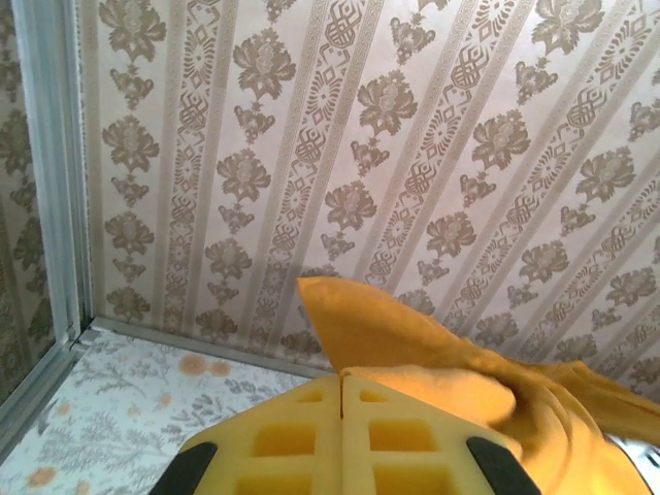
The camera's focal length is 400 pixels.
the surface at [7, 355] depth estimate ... 51.5 centimetres
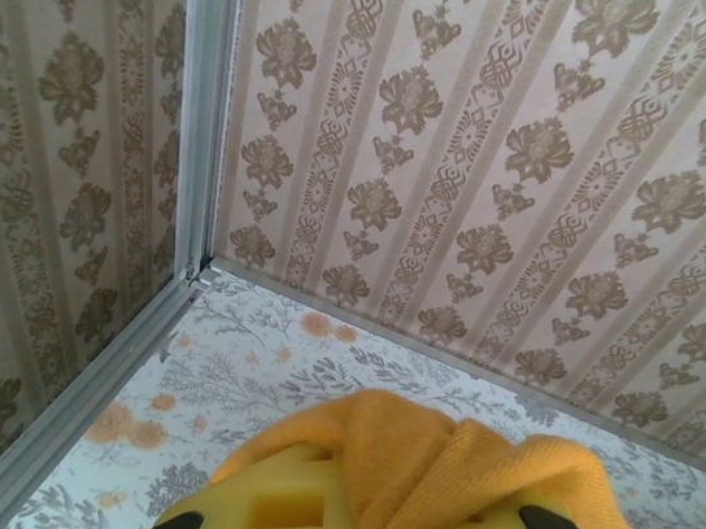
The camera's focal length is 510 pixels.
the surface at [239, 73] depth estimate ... 56.4 centimetres
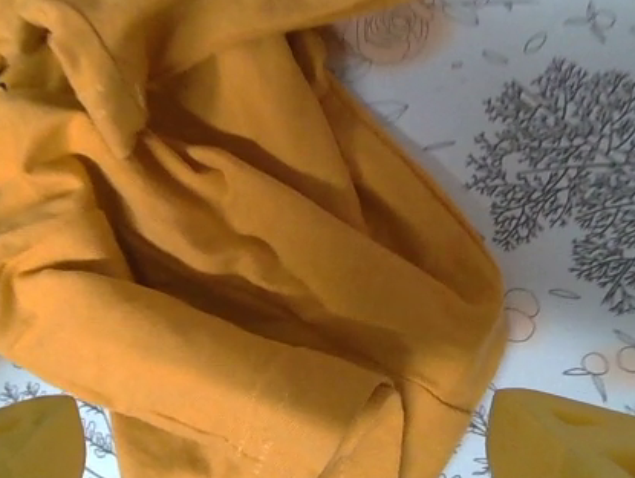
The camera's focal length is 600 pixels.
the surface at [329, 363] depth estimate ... 15.2 centimetres
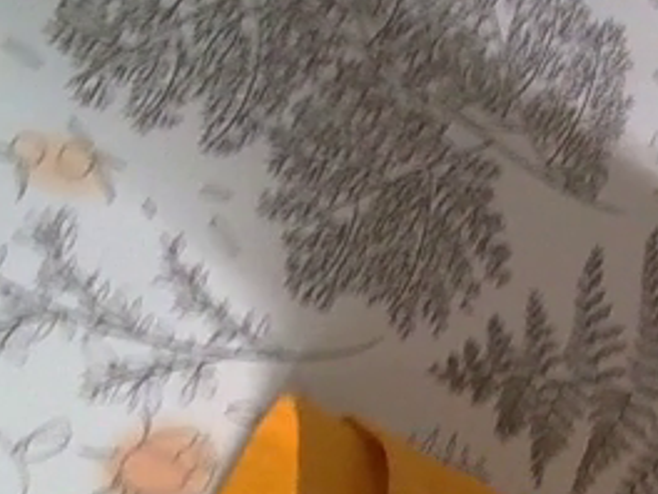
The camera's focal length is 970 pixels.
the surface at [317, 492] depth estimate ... 21.2 centimetres
